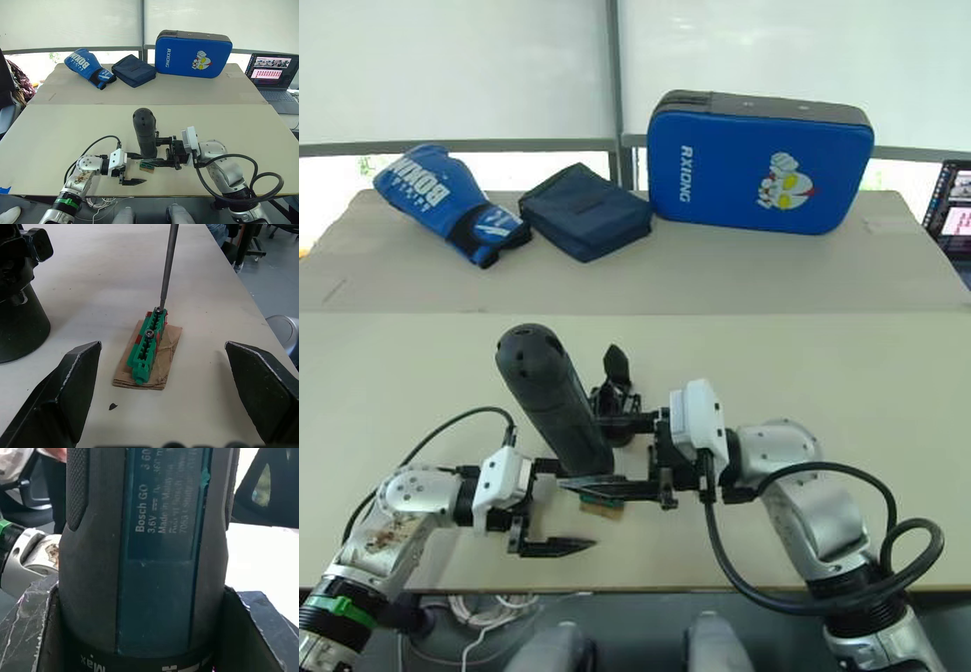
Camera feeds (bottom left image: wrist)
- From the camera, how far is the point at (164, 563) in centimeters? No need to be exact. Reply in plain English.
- Close to 7 centimeters.
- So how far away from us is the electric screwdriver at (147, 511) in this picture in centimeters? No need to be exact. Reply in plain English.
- Close to 6 centimeters.
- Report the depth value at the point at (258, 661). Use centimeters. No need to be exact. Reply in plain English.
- Approximately 7 centimeters.
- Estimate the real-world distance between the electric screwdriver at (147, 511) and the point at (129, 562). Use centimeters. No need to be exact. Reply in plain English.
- The distance is about 1 centimeter.
